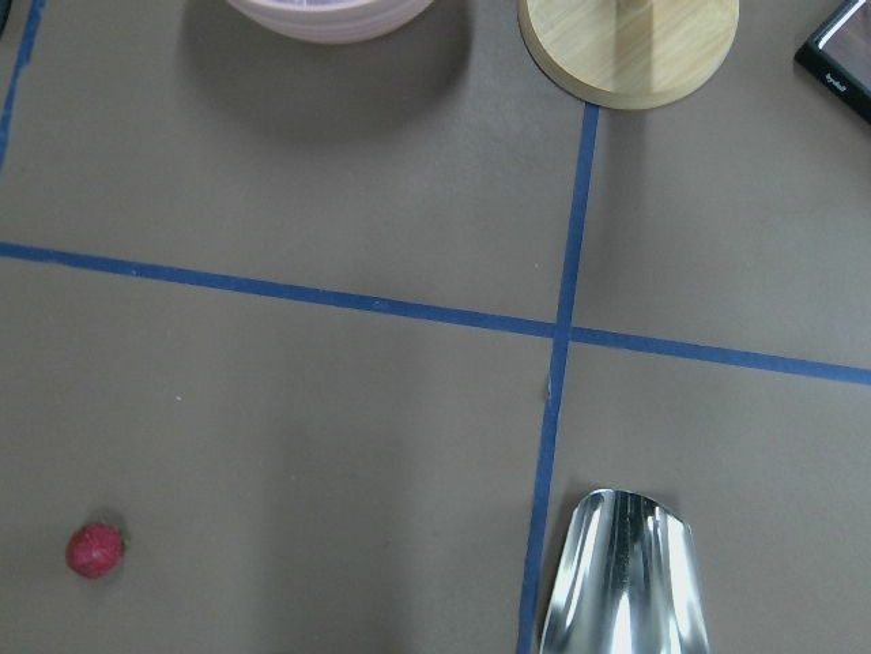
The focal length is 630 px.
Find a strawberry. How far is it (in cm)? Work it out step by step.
Position in the image: (95, 549)
Endpoints: (77, 530), (114, 567)
Size in pixels = √((114 − 77)² + (567 − 530)²) = 52 px
True size ≈ 3.2 cm
Depth = focal length × true size ÷ size in pixels = 630 × 3.2 ÷ 52 = 38.8 cm
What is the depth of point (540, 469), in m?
0.399
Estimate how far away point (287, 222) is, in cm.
42.2
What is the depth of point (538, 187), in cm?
42.2
